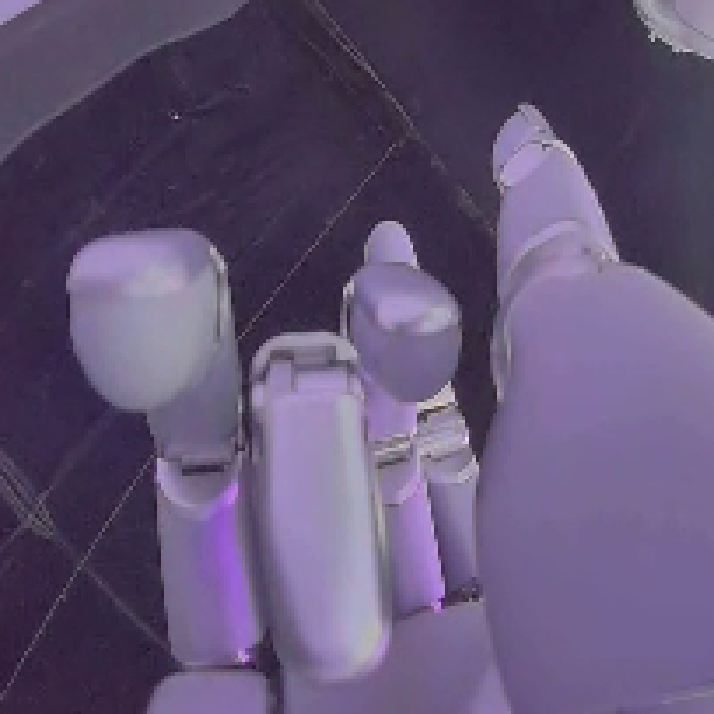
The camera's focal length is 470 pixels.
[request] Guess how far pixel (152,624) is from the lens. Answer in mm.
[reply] About 621 millimetres.
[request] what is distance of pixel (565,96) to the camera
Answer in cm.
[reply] Roughly 85.5 centimetres from the viewpoint.
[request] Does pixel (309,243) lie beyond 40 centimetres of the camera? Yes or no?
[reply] Yes.
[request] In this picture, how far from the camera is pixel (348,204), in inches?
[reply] Somewhere near 35.1 inches.
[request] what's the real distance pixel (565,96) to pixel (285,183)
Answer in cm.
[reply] Around 58.5 centimetres.
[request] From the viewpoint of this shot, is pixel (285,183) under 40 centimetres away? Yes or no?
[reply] No.
